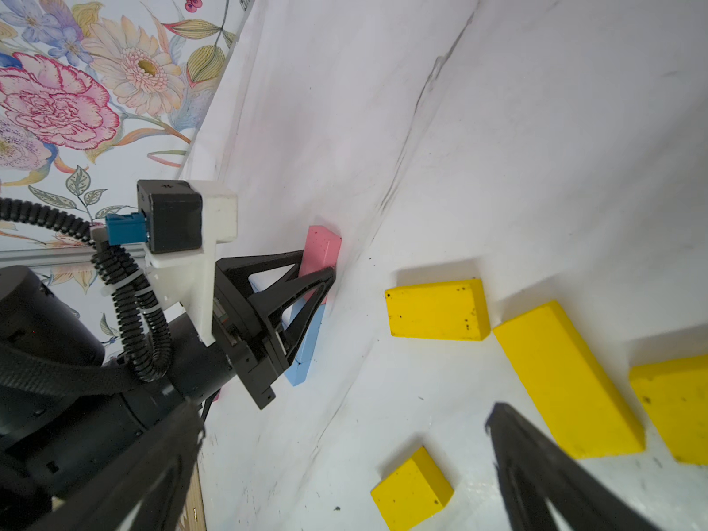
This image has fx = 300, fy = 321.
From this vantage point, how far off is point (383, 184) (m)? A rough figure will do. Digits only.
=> 0.22
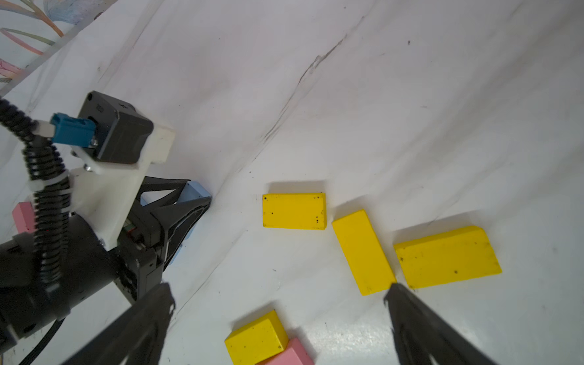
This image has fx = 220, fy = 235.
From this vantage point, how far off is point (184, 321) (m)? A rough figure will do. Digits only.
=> 0.27
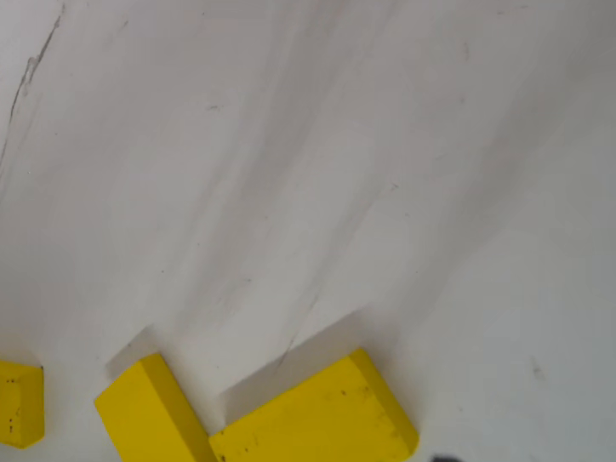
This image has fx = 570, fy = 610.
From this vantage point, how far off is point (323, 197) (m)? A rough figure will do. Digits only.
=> 0.21
